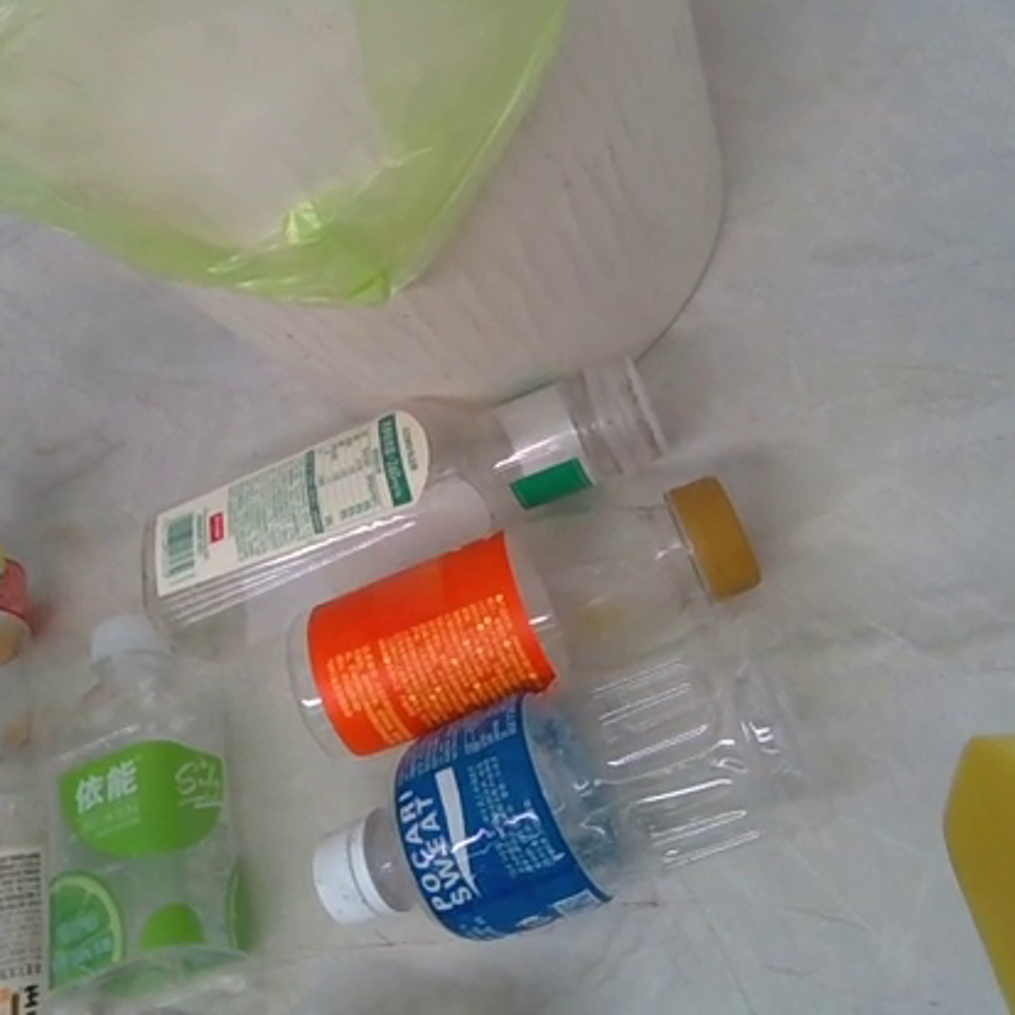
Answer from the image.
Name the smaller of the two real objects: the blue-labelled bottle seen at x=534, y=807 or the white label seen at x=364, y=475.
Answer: the white label
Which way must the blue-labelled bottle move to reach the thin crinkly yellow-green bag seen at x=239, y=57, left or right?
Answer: left
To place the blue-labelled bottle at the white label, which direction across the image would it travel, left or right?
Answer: left
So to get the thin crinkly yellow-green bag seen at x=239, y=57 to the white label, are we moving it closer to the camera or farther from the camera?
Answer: farther
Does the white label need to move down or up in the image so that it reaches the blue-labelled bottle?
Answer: down
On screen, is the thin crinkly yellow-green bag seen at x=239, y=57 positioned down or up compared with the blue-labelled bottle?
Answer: up
